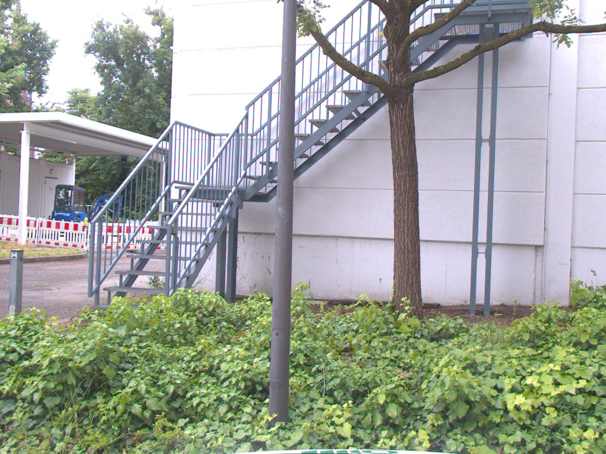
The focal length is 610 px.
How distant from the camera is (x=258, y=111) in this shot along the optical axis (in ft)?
34.0

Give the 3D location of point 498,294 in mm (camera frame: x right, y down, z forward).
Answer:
(2956, 982, 9206)

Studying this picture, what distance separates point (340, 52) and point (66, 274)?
39.6 ft

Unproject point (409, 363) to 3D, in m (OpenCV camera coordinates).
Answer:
(0.77, 0.95, 4.42)

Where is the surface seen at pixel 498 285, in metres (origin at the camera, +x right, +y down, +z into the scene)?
(2.97, 0.85, 9.23)

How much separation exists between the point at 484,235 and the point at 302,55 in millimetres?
6528

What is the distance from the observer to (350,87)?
391 inches

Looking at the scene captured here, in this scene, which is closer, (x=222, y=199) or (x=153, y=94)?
(x=222, y=199)

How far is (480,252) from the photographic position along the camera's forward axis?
28.1 ft

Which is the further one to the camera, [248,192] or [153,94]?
[153,94]

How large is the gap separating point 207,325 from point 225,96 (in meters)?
5.42

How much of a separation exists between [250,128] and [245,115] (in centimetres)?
31

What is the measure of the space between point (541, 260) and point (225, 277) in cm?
488

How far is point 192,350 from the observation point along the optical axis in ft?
15.8

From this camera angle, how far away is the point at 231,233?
10.5 metres

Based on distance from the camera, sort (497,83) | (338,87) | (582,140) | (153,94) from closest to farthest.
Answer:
(497,83) → (582,140) → (338,87) → (153,94)

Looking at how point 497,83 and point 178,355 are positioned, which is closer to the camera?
point 178,355

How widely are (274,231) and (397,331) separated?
5384 millimetres

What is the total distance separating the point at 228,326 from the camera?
6.36 metres

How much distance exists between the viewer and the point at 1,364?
13.4ft

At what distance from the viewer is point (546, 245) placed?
905 cm

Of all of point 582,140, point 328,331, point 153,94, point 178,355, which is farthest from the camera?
point 153,94

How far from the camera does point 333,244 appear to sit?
33.0 feet
